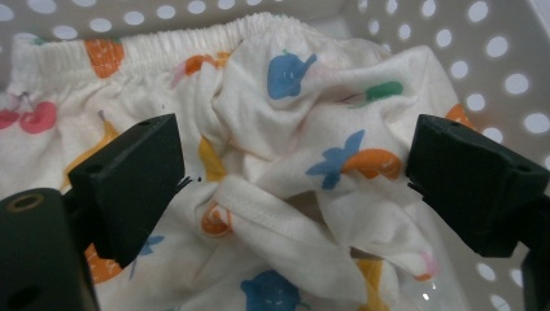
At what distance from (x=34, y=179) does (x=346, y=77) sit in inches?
5.34

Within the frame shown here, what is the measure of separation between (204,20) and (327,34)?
7.2 cm

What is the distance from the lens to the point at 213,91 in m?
0.116

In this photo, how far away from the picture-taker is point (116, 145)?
0.075m

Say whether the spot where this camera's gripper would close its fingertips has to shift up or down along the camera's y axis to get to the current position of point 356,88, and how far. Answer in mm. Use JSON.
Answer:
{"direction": "up", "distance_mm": 19}

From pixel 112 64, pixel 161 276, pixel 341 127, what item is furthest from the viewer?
pixel 112 64

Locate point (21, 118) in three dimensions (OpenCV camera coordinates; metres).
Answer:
(-0.105, -0.015, 0.116)

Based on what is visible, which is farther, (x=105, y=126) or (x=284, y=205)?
(x=105, y=126)

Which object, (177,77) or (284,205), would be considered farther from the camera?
(177,77)

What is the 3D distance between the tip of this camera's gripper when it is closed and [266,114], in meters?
0.014

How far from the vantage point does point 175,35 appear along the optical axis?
0.138m

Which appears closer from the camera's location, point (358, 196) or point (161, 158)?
point (161, 158)

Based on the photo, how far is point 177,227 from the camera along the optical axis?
12.0cm

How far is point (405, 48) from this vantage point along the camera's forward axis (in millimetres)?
136

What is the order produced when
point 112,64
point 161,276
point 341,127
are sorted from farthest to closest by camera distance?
1. point 112,64
2. point 161,276
3. point 341,127

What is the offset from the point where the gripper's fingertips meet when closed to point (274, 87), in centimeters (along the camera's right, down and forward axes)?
(-0.5, -2.3, 0.7)

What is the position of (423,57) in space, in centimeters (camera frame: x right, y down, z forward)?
(5.8, -3.8, 10.9)

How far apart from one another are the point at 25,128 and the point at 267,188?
0.105 m

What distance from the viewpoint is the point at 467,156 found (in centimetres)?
7.3

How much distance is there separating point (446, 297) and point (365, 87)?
0.123 m

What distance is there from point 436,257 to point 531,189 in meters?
0.102

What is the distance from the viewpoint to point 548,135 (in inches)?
3.65

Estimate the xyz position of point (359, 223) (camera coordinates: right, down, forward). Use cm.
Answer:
(3.3, 2.6, 10.8)

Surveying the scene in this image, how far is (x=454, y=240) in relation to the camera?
0.141m

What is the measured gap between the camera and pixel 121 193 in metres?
0.069

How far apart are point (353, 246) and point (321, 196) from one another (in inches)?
1.13

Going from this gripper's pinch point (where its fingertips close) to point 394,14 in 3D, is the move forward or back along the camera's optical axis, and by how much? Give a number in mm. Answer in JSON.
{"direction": "forward", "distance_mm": 28}
